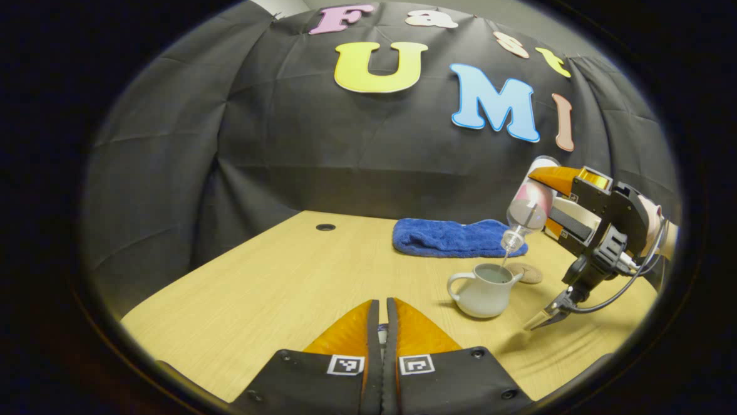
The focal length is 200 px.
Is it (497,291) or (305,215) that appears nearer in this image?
(497,291)

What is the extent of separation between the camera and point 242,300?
23.0 centimetres

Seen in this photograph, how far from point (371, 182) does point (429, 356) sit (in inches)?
24.99

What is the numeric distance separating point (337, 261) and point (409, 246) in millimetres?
170

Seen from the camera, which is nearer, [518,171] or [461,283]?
[461,283]

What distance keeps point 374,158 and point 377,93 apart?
0.27 meters

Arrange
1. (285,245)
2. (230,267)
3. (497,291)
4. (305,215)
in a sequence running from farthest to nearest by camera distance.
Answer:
(305,215) → (285,245) → (230,267) → (497,291)

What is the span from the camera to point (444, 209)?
67.4 centimetres

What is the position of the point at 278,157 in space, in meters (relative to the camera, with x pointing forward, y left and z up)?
(0.653, 0.325, 0.204)

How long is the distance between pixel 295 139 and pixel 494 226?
0.74 metres

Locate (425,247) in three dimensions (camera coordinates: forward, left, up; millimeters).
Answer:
(449, -134, -106)

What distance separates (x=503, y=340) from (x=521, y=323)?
0.184 feet

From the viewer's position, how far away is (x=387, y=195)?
0.68m

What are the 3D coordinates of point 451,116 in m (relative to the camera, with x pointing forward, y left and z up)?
(0.586, -0.282, 0.360)

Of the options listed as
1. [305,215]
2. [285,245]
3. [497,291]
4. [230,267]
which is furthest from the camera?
[305,215]

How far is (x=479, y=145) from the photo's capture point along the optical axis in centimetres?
59.5

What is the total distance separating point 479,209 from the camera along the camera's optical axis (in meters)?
0.65

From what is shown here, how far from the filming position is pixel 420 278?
13.55 inches

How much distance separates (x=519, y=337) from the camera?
15.8 centimetres

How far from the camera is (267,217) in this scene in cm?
71.4

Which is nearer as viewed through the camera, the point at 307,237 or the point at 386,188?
the point at 307,237

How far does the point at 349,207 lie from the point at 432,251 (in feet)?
1.22

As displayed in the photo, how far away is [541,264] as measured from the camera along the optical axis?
0.36m
